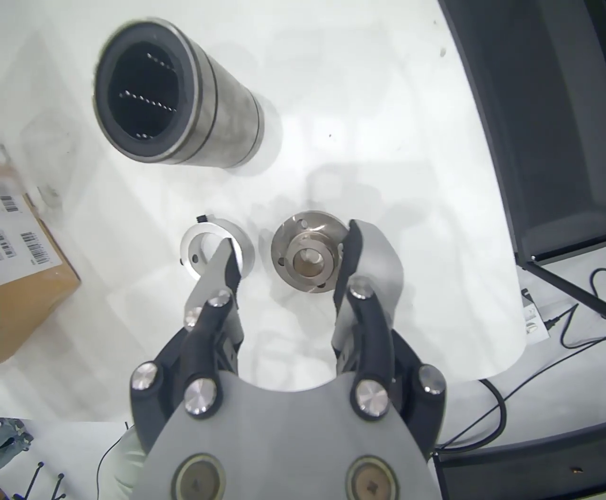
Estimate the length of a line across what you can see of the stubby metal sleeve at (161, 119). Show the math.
Real size ≈ 5.3 cm
Edge pixels: (128, 157), (215, 59)
Size in pixels = √((215 − 128)² + (157 − 59)²) = 131 px
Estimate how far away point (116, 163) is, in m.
0.173
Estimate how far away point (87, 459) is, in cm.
158.1
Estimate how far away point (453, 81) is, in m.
0.112
